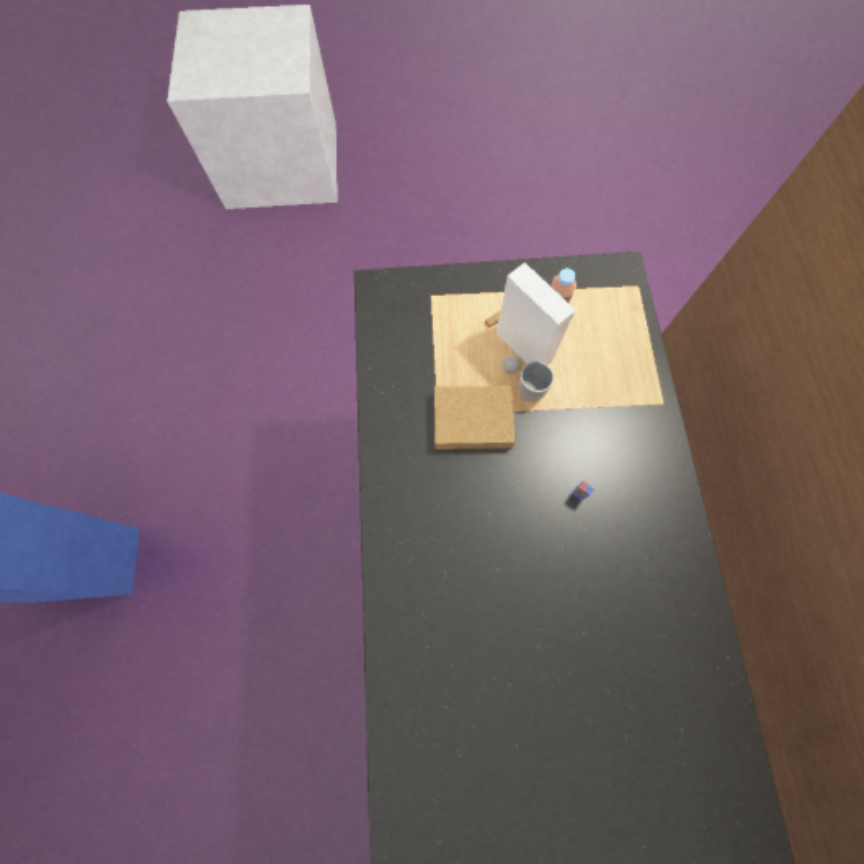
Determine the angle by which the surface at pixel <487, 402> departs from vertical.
90°
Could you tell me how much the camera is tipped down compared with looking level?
72°
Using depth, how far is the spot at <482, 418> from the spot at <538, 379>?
5.9 in
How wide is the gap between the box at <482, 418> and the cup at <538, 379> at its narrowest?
0.6 in
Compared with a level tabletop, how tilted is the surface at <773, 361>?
90°
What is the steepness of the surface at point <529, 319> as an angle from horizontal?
90°
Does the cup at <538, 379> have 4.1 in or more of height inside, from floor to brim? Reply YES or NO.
NO
